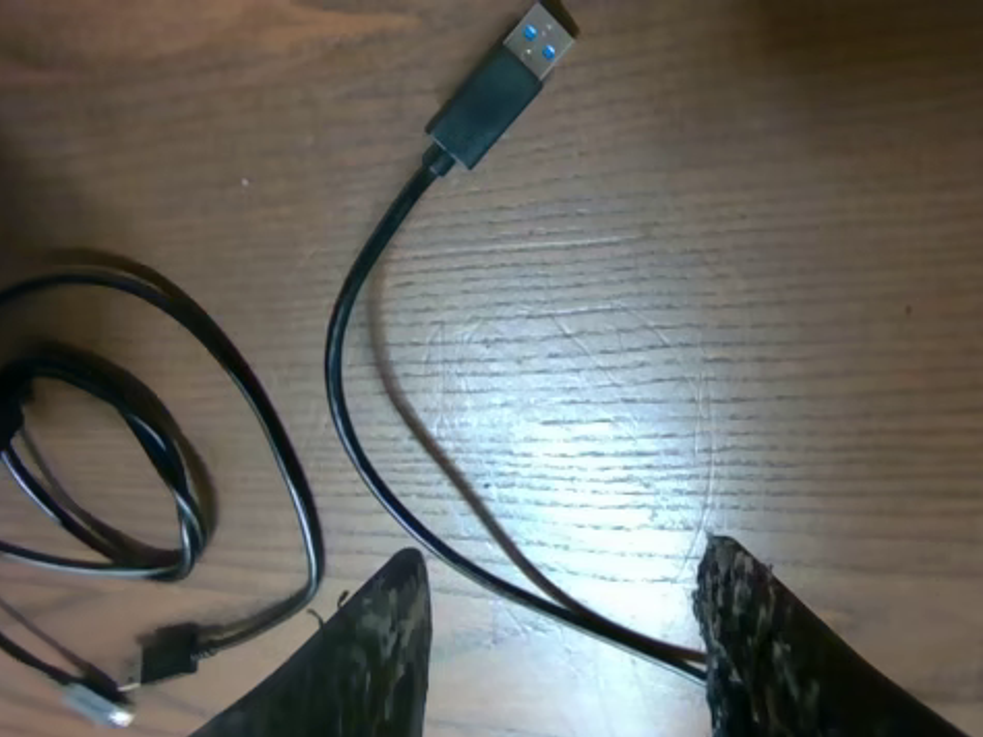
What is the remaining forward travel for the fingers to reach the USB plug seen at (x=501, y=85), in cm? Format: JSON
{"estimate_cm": 10.4}
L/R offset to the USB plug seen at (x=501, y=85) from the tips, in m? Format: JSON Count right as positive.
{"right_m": -0.012}
